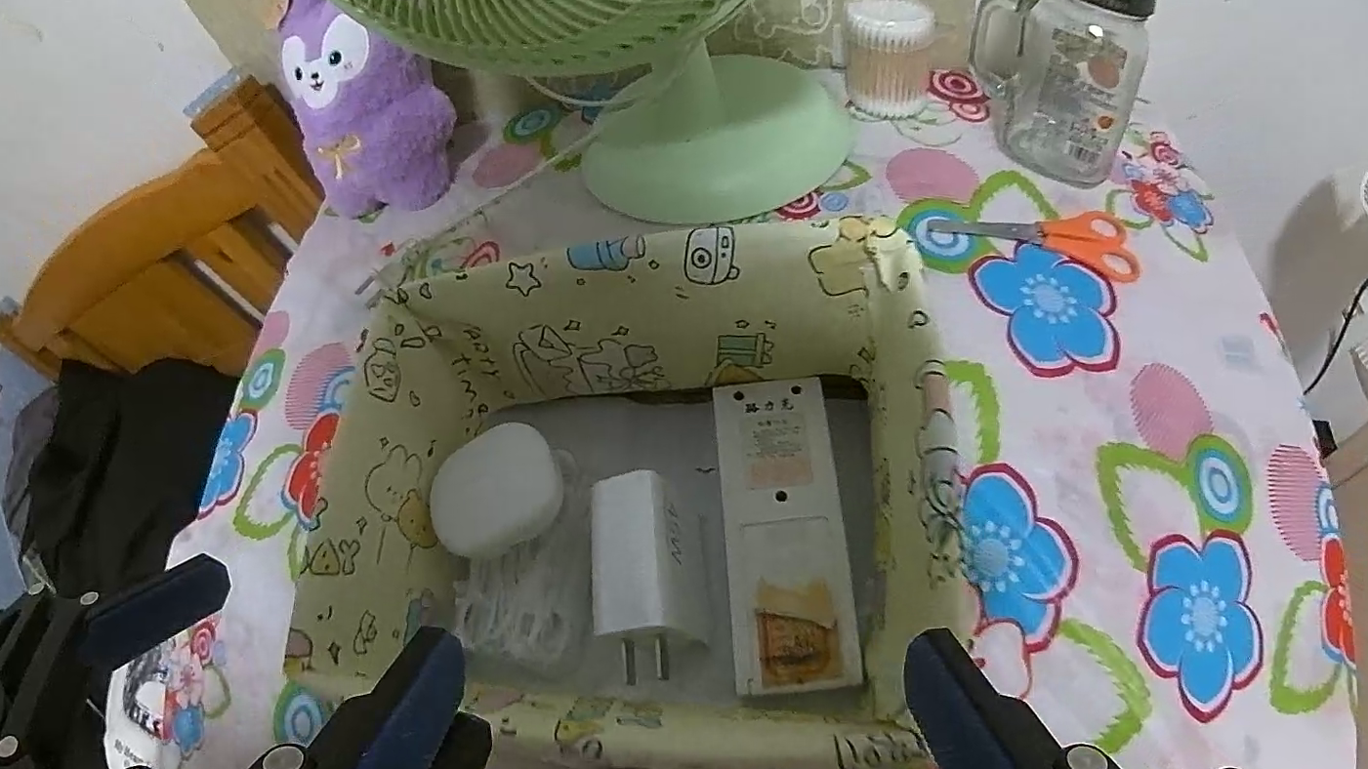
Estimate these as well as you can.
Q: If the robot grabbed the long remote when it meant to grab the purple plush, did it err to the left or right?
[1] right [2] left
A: [1] right
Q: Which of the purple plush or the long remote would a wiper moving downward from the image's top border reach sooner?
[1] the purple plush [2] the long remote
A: [1] the purple plush
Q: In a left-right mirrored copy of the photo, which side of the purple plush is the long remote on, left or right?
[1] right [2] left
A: [2] left
